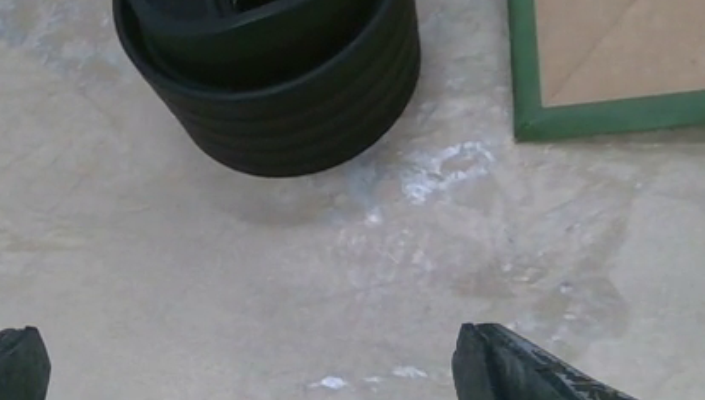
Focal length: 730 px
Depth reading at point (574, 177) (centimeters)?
Point (574, 177) lies at roughly 22.9 centimeters from the camera.
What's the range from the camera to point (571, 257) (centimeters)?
Along the camera's viewing axis, point (571, 257) is 21.9 centimeters out.
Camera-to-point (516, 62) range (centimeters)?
The picture puts point (516, 62) at a depth of 23.5 centimeters.
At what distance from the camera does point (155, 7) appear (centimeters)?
The range from the camera to point (155, 7) is 19.9 centimeters.
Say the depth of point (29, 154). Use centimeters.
The camera sees point (29, 154) at a depth of 26.3 centimeters.
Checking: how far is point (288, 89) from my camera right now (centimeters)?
From the lens, point (288, 89) is about 19.8 centimeters away.
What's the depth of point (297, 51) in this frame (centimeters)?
The depth of point (297, 51) is 19.4 centimeters.
